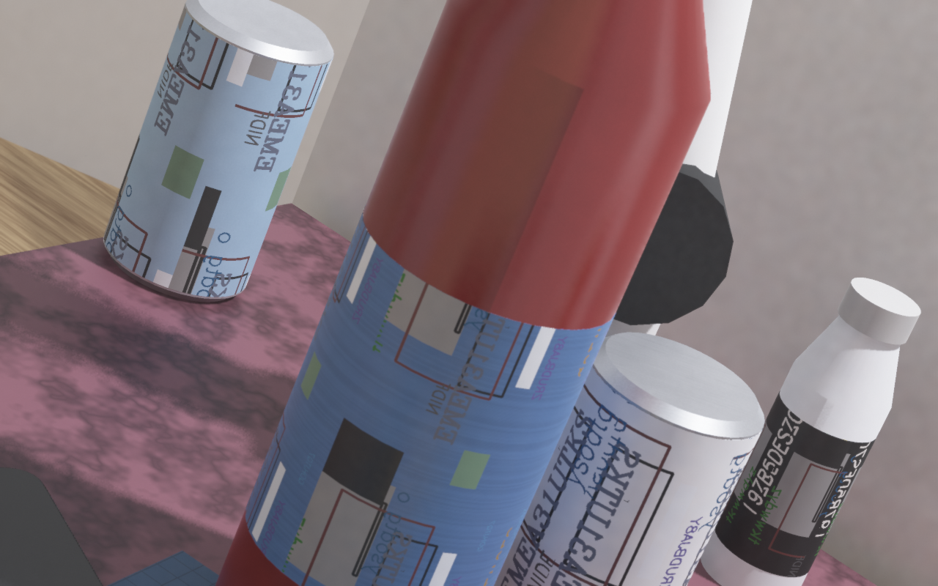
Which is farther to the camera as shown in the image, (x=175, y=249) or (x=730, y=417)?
(x=175, y=249)

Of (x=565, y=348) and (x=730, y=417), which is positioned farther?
(x=730, y=417)

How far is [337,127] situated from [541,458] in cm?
43.8

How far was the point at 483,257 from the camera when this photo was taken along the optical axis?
0.74 m

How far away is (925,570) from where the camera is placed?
105.8 cm

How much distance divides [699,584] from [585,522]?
6.48 inches

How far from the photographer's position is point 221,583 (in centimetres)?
82.2

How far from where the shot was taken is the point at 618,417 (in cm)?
82.4

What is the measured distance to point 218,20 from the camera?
1.00 metres

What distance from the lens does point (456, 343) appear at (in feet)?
2.45

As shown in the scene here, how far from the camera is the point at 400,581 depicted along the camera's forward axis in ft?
2.56

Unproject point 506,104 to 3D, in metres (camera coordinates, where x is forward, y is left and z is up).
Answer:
(0.722, -0.011, 0.056)

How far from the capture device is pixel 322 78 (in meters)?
1.02

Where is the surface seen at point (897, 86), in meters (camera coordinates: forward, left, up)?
(1.034, -0.183, 0.088)

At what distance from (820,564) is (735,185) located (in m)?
0.17

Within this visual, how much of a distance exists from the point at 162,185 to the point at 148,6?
2.38 metres

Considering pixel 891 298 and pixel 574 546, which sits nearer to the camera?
pixel 574 546
